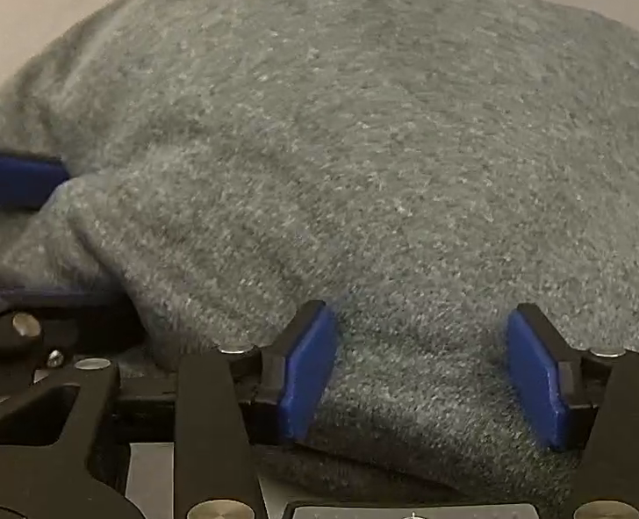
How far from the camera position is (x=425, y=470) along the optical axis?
0.471ft

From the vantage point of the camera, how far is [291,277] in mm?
161

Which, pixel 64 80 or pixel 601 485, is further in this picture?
pixel 64 80

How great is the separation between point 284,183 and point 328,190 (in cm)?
1.2

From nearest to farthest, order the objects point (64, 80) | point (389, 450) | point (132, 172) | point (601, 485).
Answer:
1. point (601, 485)
2. point (389, 450)
3. point (132, 172)
4. point (64, 80)

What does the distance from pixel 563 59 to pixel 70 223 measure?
0.544ft

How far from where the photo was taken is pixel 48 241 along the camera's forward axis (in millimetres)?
177

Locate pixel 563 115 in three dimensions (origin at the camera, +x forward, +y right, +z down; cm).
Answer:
(18.8, 7.5, -4.4)

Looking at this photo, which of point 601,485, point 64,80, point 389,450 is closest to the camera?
point 601,485

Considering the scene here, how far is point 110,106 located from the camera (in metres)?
0.204

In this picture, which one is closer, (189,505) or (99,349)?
(189,505)

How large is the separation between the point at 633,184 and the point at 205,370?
141 mm

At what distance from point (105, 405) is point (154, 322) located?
8.3 cm

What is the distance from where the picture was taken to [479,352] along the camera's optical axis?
0.486 feet

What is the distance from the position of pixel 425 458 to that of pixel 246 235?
7.0cm

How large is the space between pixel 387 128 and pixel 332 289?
52 millimetres

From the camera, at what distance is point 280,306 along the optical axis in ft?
0.526

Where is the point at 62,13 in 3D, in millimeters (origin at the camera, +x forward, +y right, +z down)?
(360, -163, -145)

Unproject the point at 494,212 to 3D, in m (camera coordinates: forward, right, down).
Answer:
(0.165, 0.045, -0.012)

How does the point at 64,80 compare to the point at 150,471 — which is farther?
the point at 64,80

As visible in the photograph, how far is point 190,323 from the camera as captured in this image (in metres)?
0.161

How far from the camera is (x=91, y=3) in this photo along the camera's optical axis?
1.197 ft

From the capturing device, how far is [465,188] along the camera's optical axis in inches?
6.64
